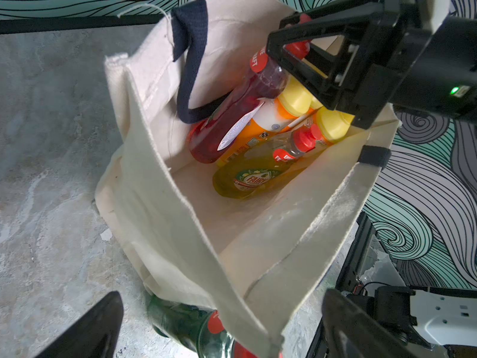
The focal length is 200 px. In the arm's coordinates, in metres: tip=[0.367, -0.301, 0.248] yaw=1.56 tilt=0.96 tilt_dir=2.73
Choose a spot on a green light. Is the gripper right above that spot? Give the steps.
Green light: pixel (455, 90)
Going straight down, the gripper lands at: (145, 279)
Gap right in the picture ≈ 0.143 m
Gap up in the picture ≈ 0.119 m
Picture right, in the arm's axes = (cos(yaw), sin(yaw)) = (cos(1.56), sin(1.56)) = (0.011, 1.000)
Picture up, in the arm's axes = (-sin(yaw), cos(yaw)) = (-1.000, 0.011)
Move = gap right · picture right + gap up · picture up = 0.143 · (0.011, 1.000) + 0.119 · (-1.000, 0.011) = (-0.117, 0.144) m
Goal = tip + move = (0.367, -0.301) + (-0.117, 0.144) = (0.250, -0.157) m
Length of the move = √((-0.117)² + 0.144²) = 0.186 m
Lined up (within 0.02 m)? 0.186 ≥ 0.02, so no
